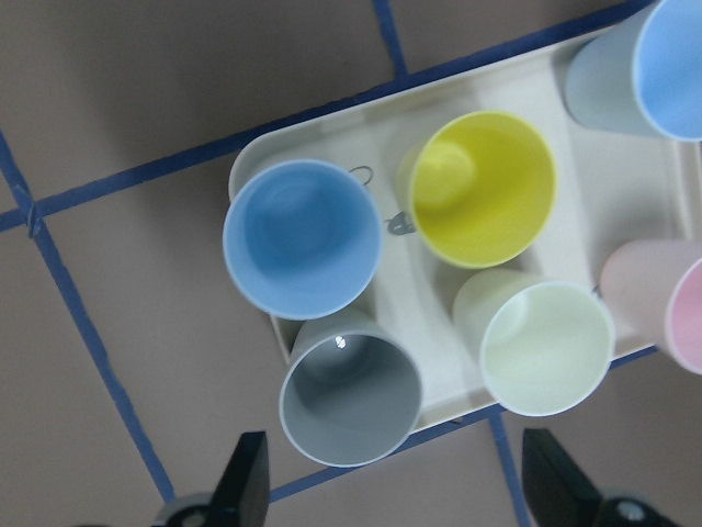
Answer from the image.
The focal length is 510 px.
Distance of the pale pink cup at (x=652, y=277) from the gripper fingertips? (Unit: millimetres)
Approximately 221 mm.
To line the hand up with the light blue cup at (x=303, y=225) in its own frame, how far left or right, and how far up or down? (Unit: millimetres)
Shift 45 mm to the left and 64 mm up.
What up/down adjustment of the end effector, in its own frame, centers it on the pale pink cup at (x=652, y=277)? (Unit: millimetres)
In the tool frame, the vertical correction needed to align with the pale pink cup at (x=652, y=277) is 35 mm up.
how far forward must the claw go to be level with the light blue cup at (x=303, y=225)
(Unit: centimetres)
Something like 16.4 cm.
